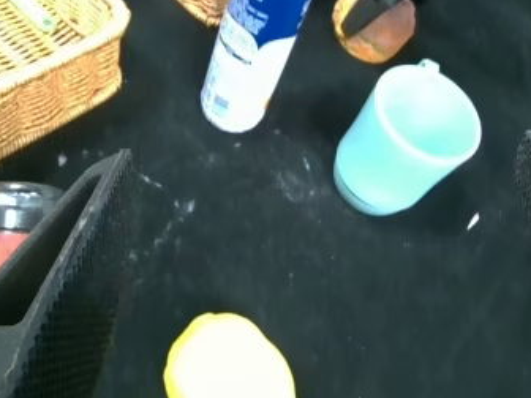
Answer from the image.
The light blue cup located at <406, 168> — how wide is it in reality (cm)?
6.9 cm.
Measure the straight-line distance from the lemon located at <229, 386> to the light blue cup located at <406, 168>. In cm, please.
17.5 cm.
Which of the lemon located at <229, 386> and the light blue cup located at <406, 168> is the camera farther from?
The light blue cup.
